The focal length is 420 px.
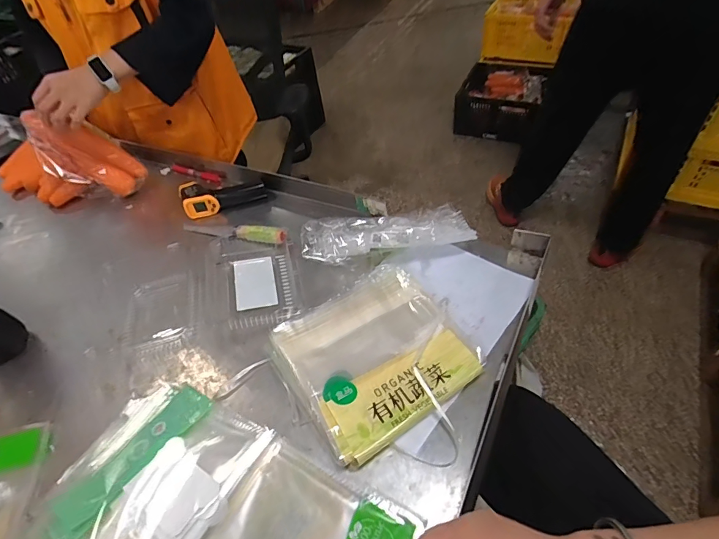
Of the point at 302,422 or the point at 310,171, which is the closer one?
the point at 302,422

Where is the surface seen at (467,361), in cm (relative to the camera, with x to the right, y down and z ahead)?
(12.8, 10.9, 49.5)

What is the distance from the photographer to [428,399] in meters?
0.47

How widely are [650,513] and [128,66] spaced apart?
1.01 metres

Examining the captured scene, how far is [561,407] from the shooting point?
131.4 centimetres

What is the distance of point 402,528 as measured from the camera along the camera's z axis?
41.0 centimetres

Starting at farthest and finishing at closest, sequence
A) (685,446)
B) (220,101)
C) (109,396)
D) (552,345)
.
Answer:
(552,345) > (685,446) > (220,101) > (109,396)

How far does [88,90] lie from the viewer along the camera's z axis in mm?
695

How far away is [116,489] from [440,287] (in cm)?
46.1

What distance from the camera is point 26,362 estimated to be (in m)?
0.61

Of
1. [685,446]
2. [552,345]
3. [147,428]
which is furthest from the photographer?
[552,345]

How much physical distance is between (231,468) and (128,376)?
22.3 cm

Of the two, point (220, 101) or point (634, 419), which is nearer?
point (220, 101)

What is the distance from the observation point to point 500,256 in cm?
63.2

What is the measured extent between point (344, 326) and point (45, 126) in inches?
24.78

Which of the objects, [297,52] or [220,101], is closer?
[220,101]

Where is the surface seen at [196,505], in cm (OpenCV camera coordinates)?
(-16.5, 23.9, 42.3)

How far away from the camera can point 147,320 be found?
2.067ft

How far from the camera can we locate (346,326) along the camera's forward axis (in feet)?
1.84

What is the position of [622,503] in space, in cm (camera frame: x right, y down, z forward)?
(31.9, 28.3, 50.6)

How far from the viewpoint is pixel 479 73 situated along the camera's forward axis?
6.998 ft

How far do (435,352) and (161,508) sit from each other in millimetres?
337

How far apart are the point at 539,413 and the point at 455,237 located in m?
0.27
